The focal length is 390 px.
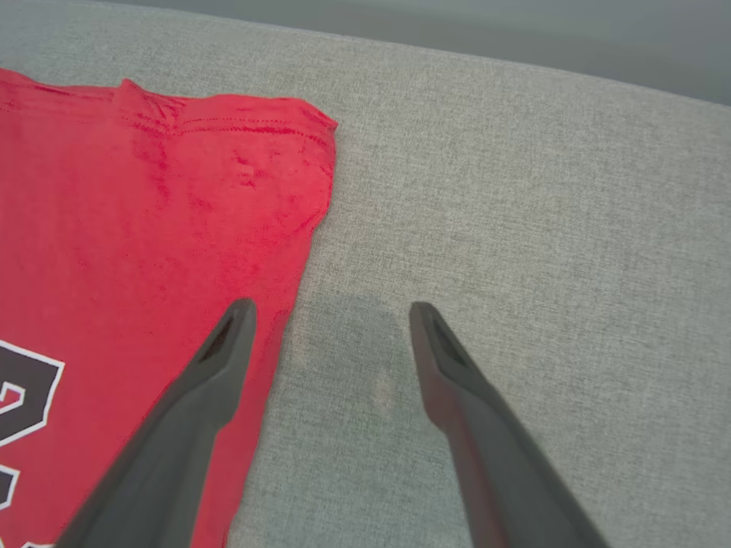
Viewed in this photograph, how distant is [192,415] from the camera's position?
65 millimetres

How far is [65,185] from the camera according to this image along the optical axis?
0.186 meters

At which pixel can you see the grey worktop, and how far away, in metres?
[562, 229], 0.202 metres

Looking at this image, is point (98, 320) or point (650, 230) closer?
point (98, 320)

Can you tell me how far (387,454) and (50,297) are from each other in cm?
18.1

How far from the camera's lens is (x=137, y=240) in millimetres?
181

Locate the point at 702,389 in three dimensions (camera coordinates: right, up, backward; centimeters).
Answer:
(15.6, -5.4, -19.4)

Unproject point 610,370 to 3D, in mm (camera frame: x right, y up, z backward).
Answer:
(112, -44, -191)

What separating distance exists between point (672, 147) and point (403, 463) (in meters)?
0.214

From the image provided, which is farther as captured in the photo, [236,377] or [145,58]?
[145,58]

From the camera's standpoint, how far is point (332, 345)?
181 millimetres

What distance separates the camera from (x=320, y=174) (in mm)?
190

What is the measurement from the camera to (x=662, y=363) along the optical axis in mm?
194

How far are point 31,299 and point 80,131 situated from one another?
0.311 ft

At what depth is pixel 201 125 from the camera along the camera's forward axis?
19.4 centimetres

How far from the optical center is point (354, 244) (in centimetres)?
19.1

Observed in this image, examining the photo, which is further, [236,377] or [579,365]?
[579,365]

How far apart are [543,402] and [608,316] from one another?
0.052m
